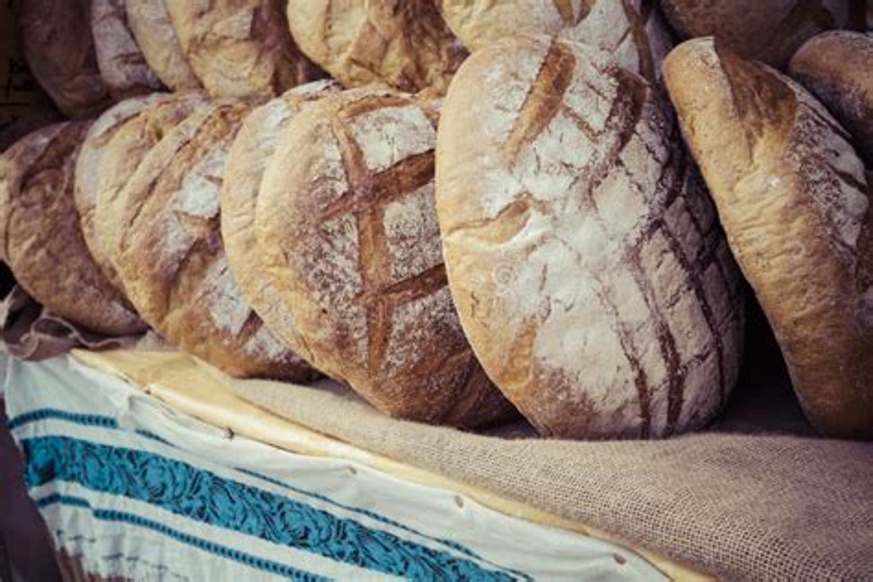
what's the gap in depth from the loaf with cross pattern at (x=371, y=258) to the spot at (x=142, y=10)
0.400 m

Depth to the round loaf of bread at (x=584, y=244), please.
1.133 m

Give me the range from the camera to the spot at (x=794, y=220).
1.085 m

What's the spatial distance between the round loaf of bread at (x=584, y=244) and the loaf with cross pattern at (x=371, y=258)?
0.206 m

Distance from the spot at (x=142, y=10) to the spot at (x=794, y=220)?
0.863 m

